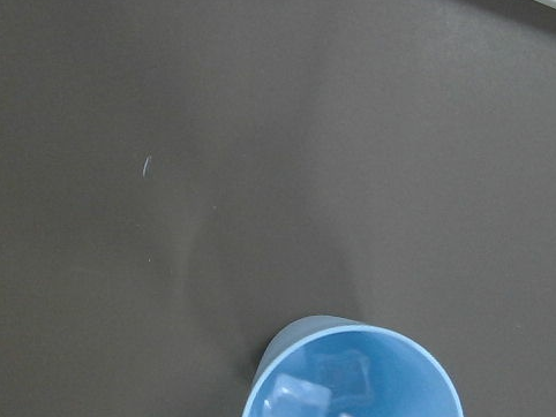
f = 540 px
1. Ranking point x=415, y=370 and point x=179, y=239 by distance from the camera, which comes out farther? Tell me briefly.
Point x=179, y=239 is farther.
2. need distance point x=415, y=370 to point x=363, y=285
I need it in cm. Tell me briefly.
Roughly 6.2 centimetres in a straight line.
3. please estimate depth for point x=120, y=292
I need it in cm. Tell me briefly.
Roughly 24.9 centimetres.
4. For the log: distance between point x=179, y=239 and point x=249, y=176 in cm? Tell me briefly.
Roughly 4.4 centimetres.
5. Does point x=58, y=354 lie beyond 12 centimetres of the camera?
Yep.
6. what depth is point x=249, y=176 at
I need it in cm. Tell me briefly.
Approximately 25.5 centimetres.
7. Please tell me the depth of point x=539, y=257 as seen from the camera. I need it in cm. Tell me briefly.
Approximately 26.6 centimetres.
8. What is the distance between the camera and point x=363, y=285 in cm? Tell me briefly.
Somewhere near 25.8 centimetres.
